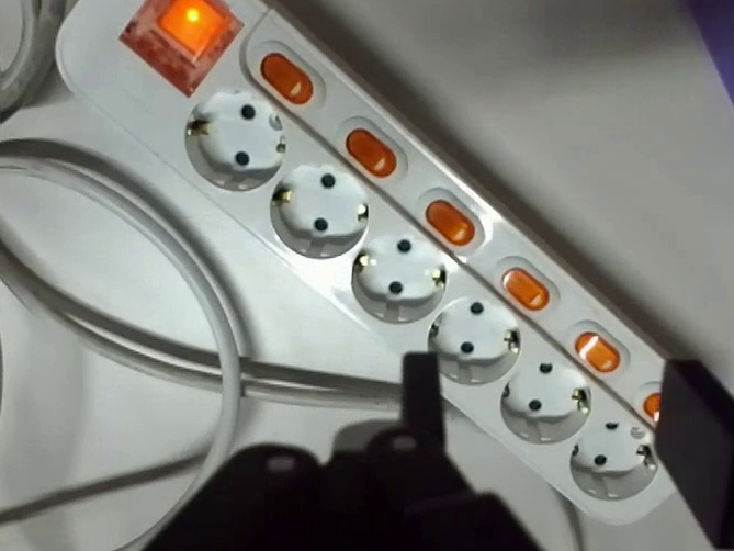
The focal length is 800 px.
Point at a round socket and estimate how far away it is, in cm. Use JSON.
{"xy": [475, 336], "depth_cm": 34.8}
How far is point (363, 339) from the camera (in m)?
0.37
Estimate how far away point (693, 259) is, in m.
0.36
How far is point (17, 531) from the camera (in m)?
0.41
